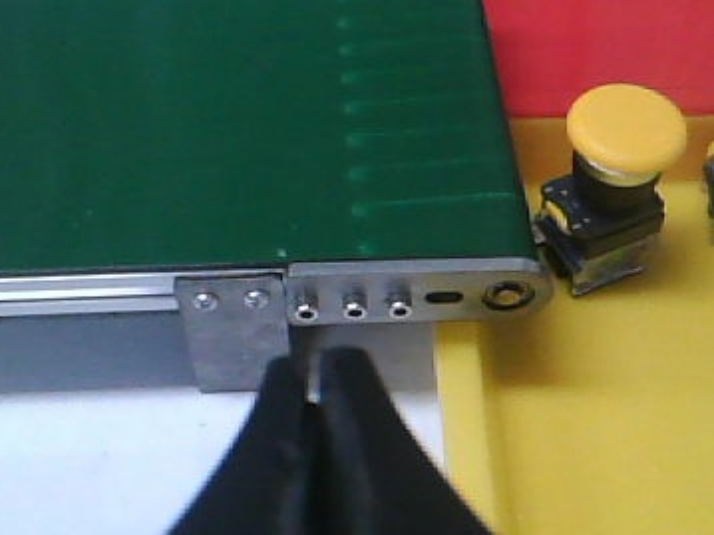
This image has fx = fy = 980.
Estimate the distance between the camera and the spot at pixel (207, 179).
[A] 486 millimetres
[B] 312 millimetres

B

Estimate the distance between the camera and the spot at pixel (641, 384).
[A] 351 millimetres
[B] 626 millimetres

A

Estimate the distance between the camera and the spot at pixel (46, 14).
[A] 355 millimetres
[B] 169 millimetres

A

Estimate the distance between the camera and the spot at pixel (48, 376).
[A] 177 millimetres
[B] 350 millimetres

B

